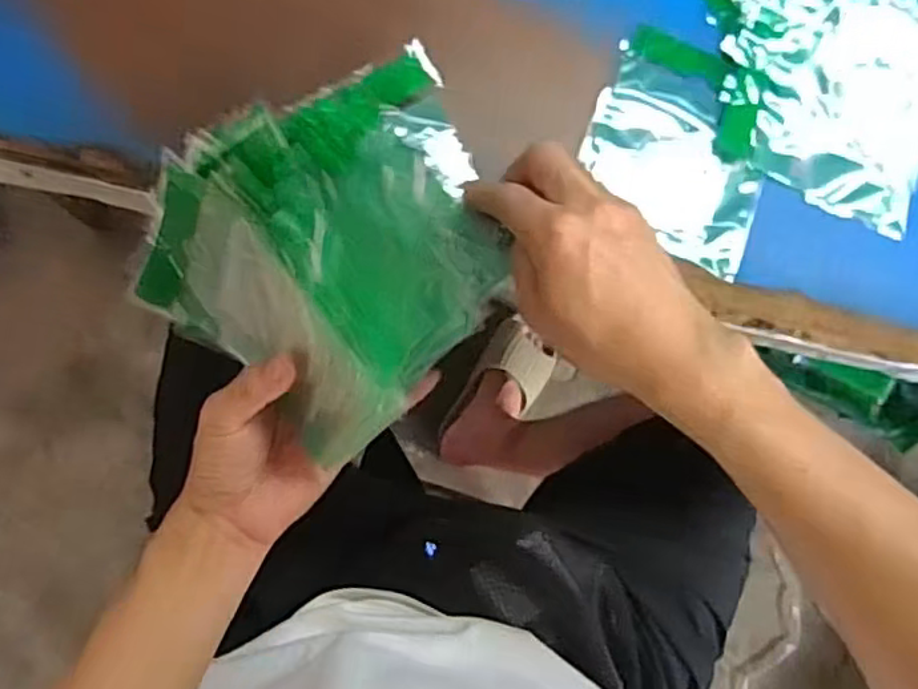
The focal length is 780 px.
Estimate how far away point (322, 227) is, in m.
0.37
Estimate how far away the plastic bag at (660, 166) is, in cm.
46.6
